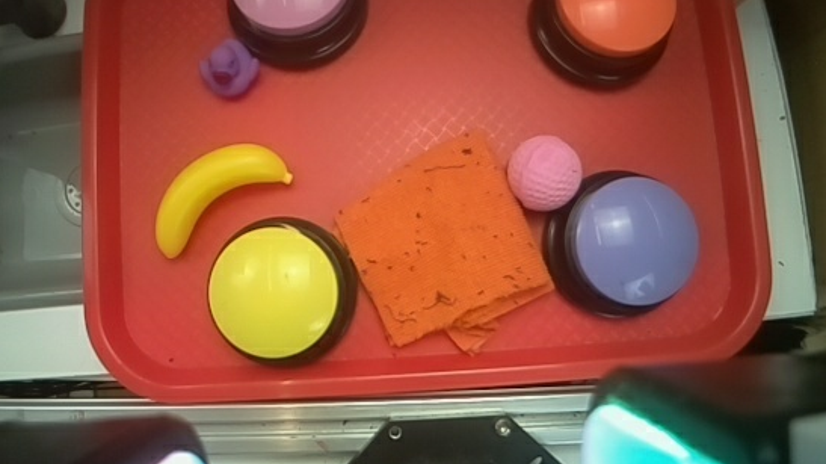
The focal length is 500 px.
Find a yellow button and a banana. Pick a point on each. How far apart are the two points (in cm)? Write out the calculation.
Yellow button: pixel (275, 290), depth: about 26.3 cm
Banana: pixel (209, 188), depth: about 28.1 cm
Gap across the image: about 7.2 cm
Depth gap = 28.1 - 26.3 = 1.8 cm
Distance = sqrt(gap across the image^2 + depth gap^2) = sqrt(7.2^2 + 1.8^2) = 7.4 cm
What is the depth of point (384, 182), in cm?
29.1
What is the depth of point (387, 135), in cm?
30.2
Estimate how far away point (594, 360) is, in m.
0.291
